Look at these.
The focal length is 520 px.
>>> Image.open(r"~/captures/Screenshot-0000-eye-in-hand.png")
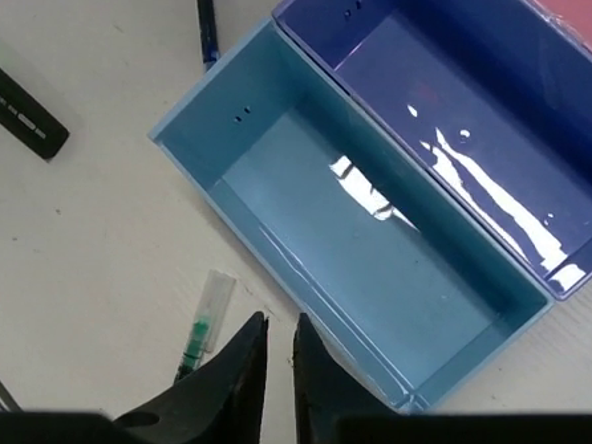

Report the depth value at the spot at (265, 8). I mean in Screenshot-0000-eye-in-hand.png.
31.4 cm
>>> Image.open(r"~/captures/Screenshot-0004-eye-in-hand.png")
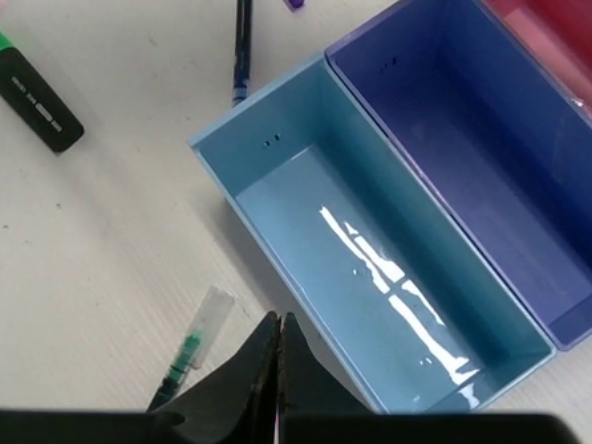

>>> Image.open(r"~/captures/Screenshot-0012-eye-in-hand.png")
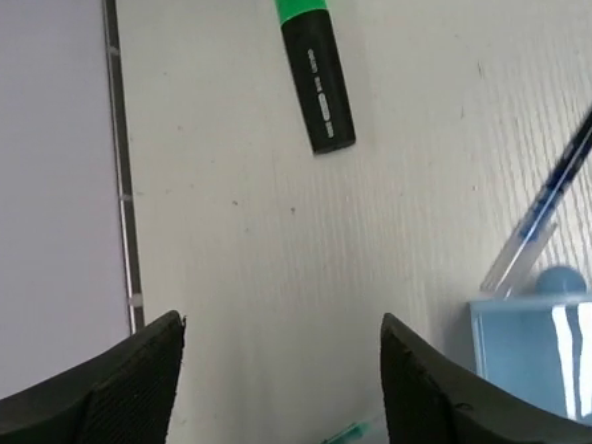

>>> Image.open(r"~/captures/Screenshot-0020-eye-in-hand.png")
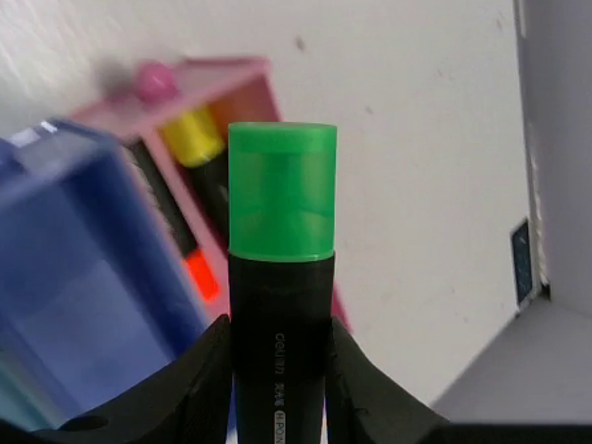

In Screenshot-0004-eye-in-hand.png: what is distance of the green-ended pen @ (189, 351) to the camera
28.2 cm
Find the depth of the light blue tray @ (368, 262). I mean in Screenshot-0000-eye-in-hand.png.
27.4 cm
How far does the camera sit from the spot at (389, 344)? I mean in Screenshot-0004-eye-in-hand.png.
27.3 cm
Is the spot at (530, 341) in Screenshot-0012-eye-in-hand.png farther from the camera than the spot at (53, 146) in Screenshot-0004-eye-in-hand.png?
no
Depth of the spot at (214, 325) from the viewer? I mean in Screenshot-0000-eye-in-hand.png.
29.1 cm
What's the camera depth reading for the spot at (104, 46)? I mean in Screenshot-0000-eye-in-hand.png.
33.5 cm
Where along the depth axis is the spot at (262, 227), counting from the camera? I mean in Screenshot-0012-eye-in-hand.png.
29.4 cm
